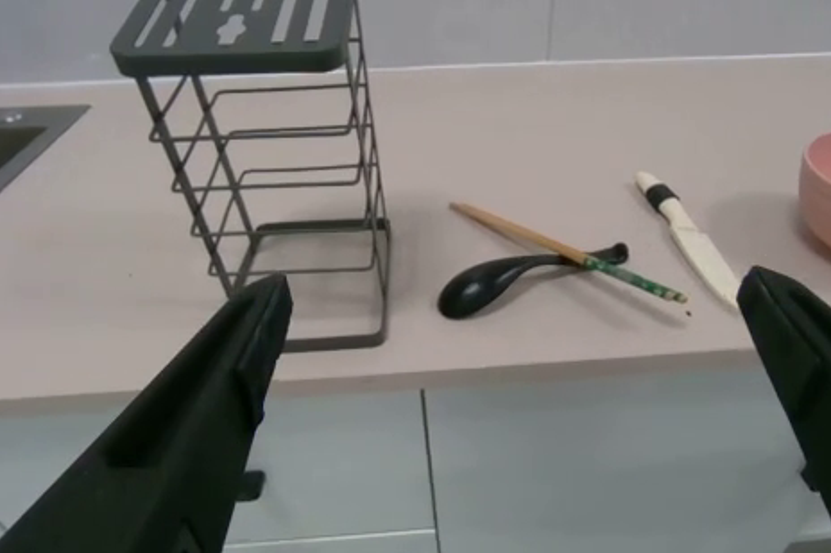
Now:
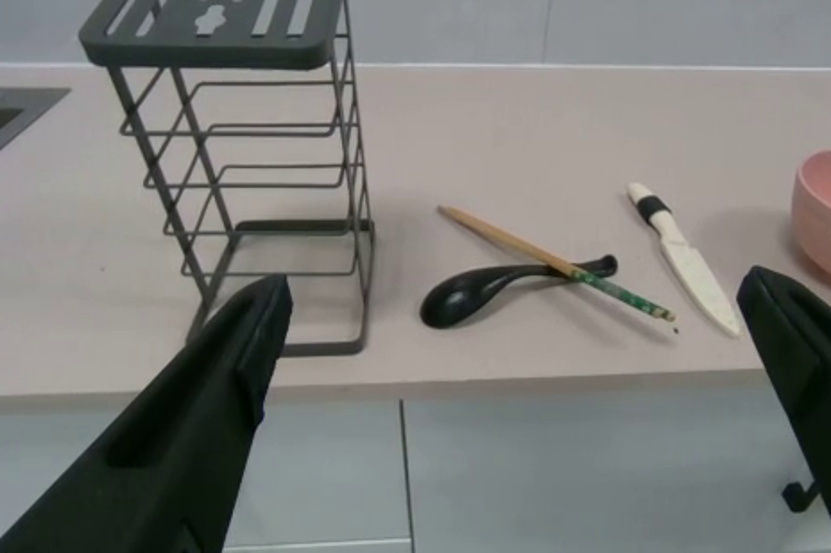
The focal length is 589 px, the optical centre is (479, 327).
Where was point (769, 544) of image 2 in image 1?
[787, 529]
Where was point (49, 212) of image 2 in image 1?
[77, 222]
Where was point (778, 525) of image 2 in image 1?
[796, 508]
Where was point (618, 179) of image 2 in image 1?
[625, 170]
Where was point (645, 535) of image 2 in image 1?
[665, 520]
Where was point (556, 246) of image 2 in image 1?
[567, 236]
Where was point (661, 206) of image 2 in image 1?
[670, 194]
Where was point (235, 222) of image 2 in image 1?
[256, 224]
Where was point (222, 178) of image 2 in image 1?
[243, 181]
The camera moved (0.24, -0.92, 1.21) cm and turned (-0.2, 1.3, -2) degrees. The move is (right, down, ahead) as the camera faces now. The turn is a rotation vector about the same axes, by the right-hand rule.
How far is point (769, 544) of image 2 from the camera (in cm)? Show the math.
Match in image 1: (787, 529)
Lens distortion: small
With the camera's turn undone = (787, 529) rotated by (0.2, -1.3, 2) degrees = (763, 535)
Disparity in y = 535 - 544 = -9 px, too small to triangulate
Estimated depth: about 62.0 cm
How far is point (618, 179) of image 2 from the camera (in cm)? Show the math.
Match in image 1: (625, 170)
Lens distortion: small
With the camera's turn undone = (625, 170) rotated by (0.2, -1.3, 2) degrees = (616, 174)
Disparity in y = 174 - 179 = -5 px, too small to triangulate
Estimated depth: about 59.1 cm
